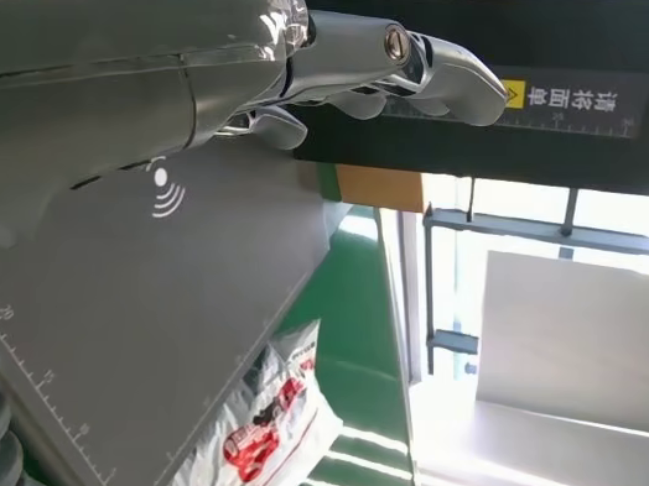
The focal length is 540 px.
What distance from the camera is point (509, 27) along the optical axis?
13.66 inches

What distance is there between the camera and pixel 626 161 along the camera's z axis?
13.87 inches

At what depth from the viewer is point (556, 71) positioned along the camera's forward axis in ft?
1.13

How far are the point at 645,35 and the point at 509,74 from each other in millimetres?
85

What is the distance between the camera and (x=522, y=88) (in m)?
0.36

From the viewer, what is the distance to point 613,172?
0.36 metres

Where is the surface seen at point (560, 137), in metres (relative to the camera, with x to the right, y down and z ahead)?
(0.166, -0.074, 0.366)

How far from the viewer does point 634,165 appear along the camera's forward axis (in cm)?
35.1

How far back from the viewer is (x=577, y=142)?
36.2 centimetres

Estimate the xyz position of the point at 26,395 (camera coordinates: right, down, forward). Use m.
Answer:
(-0.144, 0.074, 0.270)

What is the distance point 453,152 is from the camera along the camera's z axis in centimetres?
41.1

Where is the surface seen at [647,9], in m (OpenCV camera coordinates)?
(0.193, -0.140, 0.305)

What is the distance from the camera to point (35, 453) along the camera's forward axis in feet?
0.91

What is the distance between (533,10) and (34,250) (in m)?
0.32
